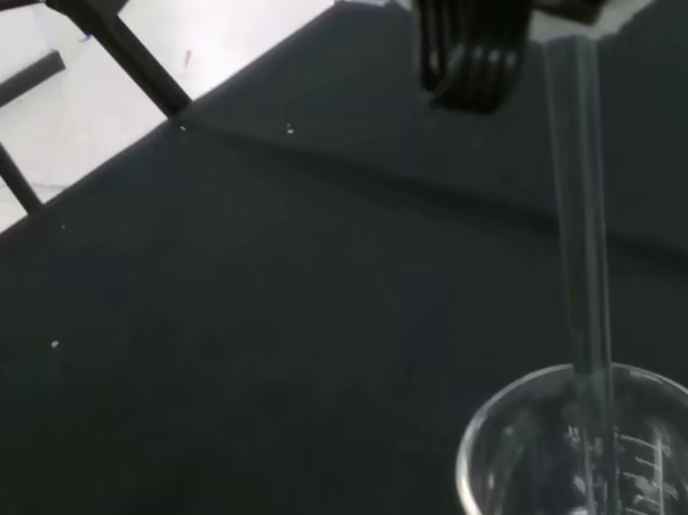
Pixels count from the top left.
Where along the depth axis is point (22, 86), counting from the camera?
2468 millimeters

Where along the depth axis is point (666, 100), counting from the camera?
526 millimeters

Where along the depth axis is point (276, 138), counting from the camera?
581 millimeters

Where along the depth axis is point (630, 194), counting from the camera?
469 millimeters

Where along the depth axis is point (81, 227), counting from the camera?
549 millimeters

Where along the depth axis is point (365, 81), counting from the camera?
612 millimeters

